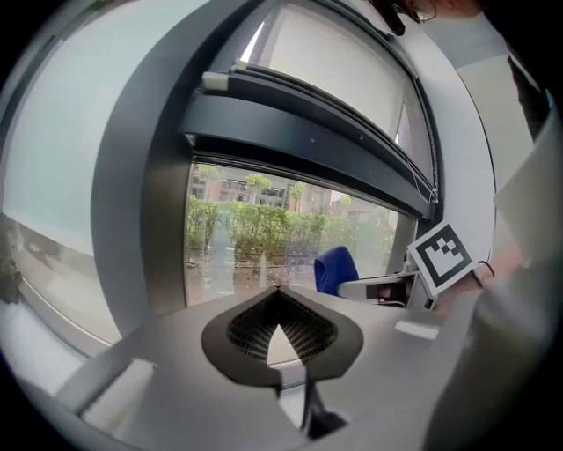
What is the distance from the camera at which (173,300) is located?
0.553ft

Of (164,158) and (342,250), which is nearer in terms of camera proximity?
(164,158)

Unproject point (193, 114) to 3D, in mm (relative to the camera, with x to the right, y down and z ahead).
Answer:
(-108, -136, 120)

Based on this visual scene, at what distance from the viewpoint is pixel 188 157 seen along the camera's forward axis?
0.566 feet

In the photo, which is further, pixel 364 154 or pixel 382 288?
pixel 364 154

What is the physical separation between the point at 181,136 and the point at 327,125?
213 mm

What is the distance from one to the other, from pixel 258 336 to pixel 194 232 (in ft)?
0.773

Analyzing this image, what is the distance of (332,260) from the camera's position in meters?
0.197

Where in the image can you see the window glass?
(254, 238)

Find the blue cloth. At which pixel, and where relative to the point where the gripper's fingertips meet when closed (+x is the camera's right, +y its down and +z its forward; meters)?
(334, 269), offset (0.078, 0.017, 0.084)

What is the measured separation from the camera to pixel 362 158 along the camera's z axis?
21.1 centimetres

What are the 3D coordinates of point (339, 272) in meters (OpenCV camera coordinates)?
(0.096, 0.077, 0.193)

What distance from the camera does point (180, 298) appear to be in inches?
7.69

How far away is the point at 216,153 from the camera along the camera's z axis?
191 mm

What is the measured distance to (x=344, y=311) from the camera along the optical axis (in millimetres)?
63

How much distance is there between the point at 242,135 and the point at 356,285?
25.0cm

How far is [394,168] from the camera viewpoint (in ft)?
0.806

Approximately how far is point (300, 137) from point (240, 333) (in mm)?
220

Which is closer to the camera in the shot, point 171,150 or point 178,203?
point 171,150
